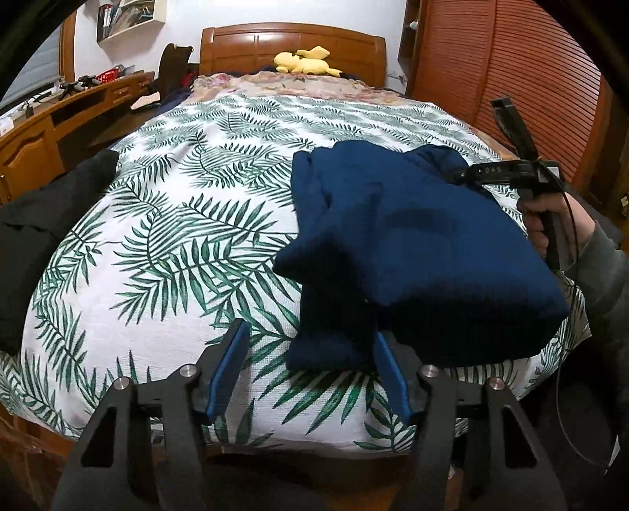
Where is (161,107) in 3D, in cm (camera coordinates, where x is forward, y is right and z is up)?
(73.7, -63.7, 69.2)

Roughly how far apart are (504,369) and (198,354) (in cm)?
21.4

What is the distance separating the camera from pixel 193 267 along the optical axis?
0.503 ft

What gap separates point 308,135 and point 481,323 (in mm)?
442

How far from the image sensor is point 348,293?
10.8cm

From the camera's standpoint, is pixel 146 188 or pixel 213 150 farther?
pixel 213 150

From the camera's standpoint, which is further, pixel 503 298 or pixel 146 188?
pixel 146 188

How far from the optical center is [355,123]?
1.770 feet

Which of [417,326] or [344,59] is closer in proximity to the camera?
[417,326]

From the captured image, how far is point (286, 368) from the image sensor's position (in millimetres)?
117

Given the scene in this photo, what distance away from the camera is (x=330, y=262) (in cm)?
10.7

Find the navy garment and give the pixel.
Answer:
(413, 236)

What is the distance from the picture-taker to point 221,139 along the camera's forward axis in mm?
384

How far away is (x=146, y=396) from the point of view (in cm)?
6.1

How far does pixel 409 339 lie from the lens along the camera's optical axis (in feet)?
0.370

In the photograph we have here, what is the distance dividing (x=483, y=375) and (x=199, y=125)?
0.640m

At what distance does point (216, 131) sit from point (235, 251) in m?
0.360

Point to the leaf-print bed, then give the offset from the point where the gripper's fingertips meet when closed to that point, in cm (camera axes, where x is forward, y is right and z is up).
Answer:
[165, 244], offset (4.6, -11.9, 5.4)

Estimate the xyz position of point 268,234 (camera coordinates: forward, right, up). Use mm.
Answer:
(196, -33, 27)
